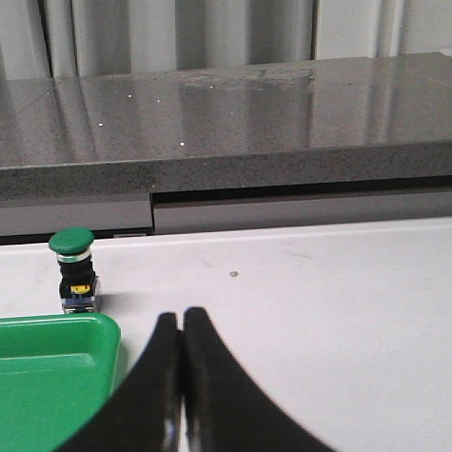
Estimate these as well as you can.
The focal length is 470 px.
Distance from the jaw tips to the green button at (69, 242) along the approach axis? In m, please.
That'd be 0.266 meters.
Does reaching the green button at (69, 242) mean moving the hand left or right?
Looks like left.
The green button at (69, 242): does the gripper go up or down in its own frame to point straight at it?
It's down.
